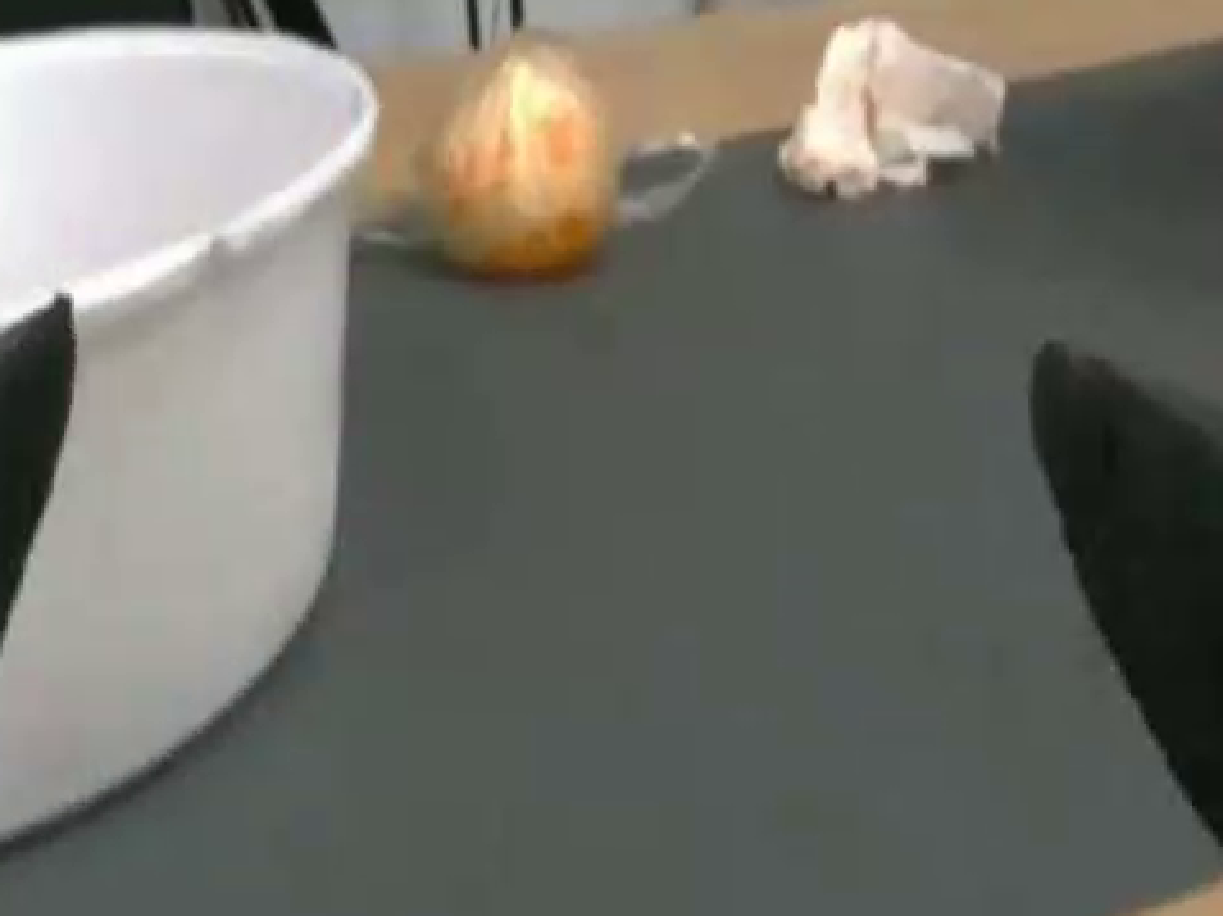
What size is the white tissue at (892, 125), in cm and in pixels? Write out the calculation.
Physical size: about 6.7 cm
Edge pixels: (817, 92), (967, 158)
Size in pixels = sqrt((967 - 817)^2 + (158 - 92)^2) = 164 px
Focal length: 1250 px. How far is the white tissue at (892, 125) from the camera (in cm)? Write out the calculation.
Depth = focal length * physical size / size in pixels = 1250 * 6.7 / 164 = 51.1 cm
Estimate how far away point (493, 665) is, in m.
0.292
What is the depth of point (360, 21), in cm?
306.3
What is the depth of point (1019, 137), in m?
0.568
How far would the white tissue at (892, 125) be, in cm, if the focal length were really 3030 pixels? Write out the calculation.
Depth = focal length * physical size / size in pixels = 3030 * 6.7 / 164 = 123.8 cm
